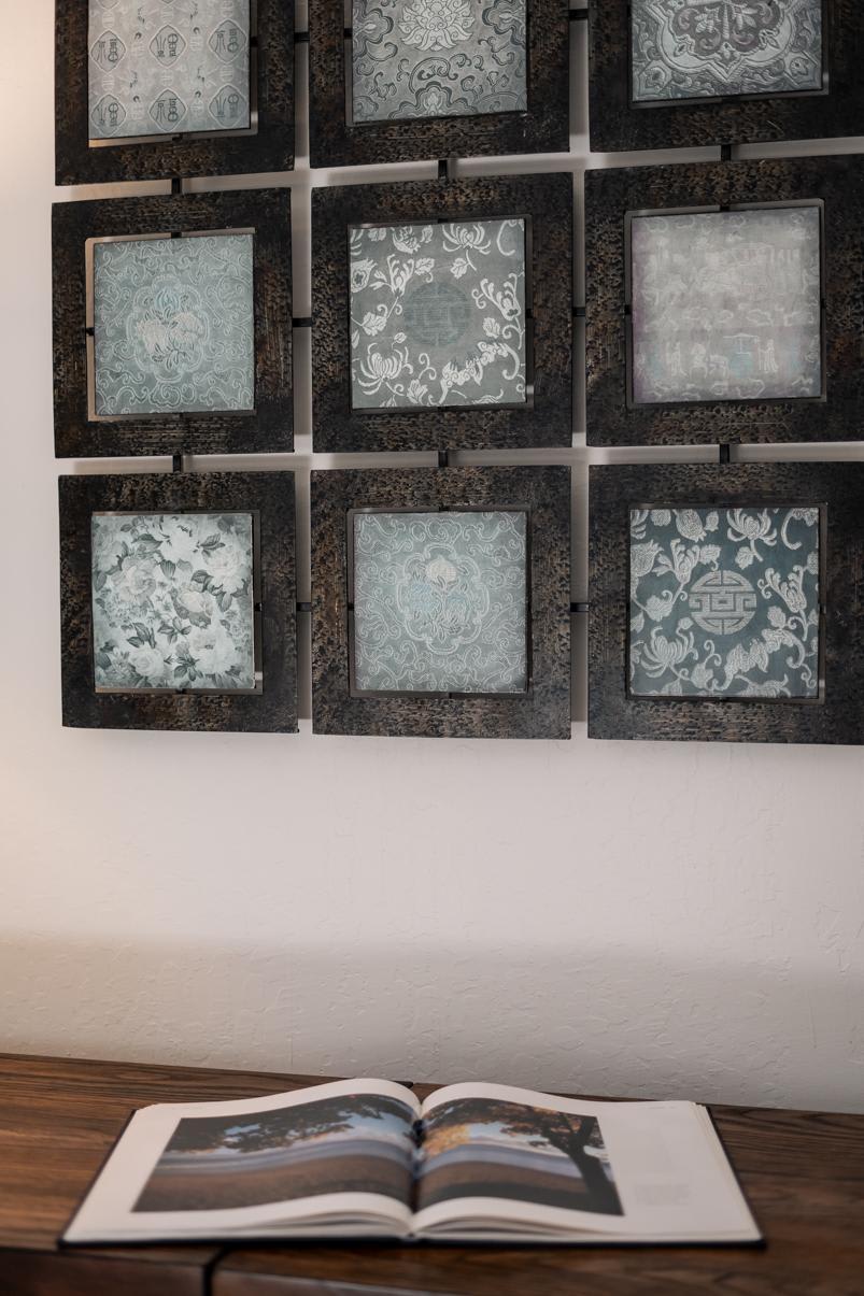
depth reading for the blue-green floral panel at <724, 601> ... 1.6 meters
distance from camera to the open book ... 1.4 meters
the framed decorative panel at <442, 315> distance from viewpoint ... 1.6 meters
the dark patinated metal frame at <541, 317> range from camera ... 1.6 meters
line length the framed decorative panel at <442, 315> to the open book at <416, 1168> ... 0.8 meters
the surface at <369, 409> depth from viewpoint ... 1.6 meters
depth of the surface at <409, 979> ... 1.7 meters
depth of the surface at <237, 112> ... 1.7 meters
